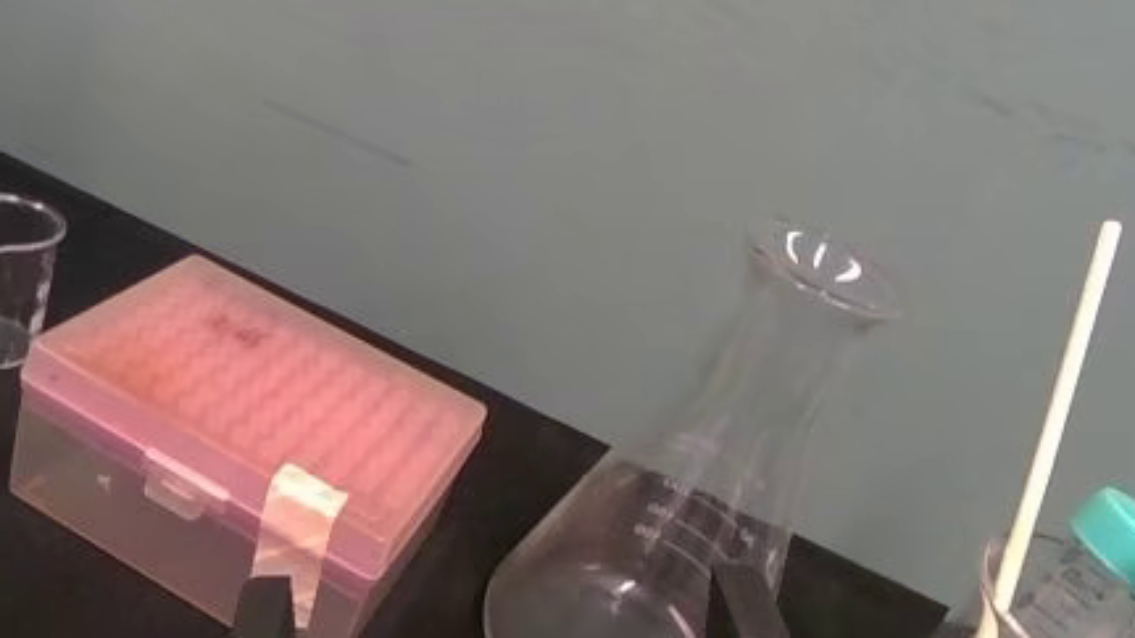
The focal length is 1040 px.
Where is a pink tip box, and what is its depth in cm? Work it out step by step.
Position in the image: (188, 394)
Edge pixels: (49, 333), (413, 550)
Span in the image = √((413 - 49)² + (550 - 333)²) = 424 px
Actual span ≈ 11.7 cm
Distance from the camera = focal length · actual span / span in the image = 1040 · 11.7 / 424 = 28.7 cm
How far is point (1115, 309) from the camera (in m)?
0.585
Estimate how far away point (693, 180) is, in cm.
64.6
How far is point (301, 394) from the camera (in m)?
0.311
